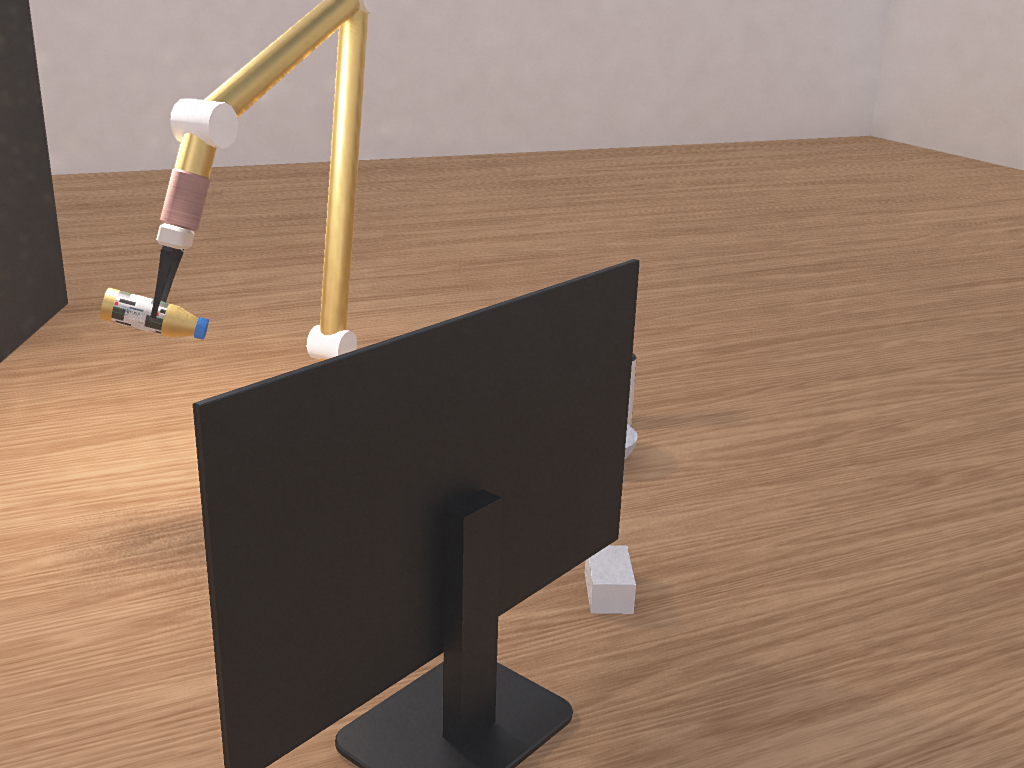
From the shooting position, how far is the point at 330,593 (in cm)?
93.0

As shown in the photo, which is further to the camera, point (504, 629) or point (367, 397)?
point (504, 629)

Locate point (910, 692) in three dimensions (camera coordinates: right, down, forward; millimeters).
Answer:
(457, 353, 1229)

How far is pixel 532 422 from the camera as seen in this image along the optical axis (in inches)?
43.24

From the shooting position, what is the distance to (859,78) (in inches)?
199.32

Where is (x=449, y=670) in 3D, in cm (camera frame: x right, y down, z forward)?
(-6.3, 28.9, 108.3)

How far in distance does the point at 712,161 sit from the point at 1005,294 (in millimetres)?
1861

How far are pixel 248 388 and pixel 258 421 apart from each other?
29 mm

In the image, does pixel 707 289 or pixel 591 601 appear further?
pixel 707 289

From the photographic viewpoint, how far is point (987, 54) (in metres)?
4.531

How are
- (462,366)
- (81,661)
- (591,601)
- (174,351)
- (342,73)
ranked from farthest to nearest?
(174,351)
(342,73)
(591,601)
(81,661)
(462,366)

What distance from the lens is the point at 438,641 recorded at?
1.072 m

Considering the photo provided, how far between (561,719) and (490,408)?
36.4 centimetres

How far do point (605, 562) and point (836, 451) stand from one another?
0.628 meters

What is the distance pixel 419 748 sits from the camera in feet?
3.622

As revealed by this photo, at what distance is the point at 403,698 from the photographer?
46.34 inches

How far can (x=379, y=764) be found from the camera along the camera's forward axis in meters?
1.081

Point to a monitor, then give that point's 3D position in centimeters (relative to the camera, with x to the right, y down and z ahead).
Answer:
(412, 526), at (-9.2, 13.2, 99.3)
